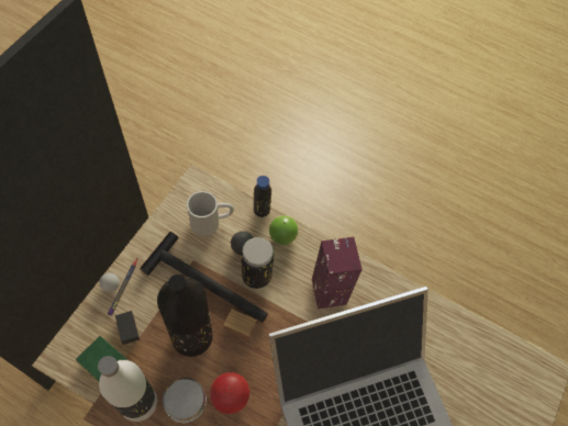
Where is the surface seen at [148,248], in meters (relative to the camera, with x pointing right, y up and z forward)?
(-0.312, -0.083, 1.367)

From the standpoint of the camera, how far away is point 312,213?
90.48 inches

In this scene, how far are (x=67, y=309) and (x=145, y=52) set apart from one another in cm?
132.9

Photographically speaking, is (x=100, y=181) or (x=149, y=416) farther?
(x=100, y=181)

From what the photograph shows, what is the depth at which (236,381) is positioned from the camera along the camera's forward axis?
116.1cm

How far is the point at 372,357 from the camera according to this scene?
3.958ft

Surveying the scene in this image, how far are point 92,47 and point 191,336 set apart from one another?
66.3 centimetres

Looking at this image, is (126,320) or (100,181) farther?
(100,181)

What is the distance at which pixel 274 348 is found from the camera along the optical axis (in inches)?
43.63

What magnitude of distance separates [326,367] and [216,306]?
0.287 metres

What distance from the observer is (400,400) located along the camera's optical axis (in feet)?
3.990

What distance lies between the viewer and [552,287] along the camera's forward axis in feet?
7.226

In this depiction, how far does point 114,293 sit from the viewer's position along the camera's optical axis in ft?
4.299

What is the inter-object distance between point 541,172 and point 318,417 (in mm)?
1719

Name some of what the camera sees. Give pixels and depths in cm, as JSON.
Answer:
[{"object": "mug", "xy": [203, 208], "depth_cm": 140.7}, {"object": "bottle", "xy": [126, 389], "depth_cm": 100.3}, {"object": "hammer", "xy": [205, 280], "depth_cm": 130.8}, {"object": "ball", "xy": [240, 240], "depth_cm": 132.9}]

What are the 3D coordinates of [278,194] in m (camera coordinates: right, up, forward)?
(-0.022, 0.071, 2.330)

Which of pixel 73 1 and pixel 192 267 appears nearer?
pixel 73 1

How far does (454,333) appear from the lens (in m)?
1.308
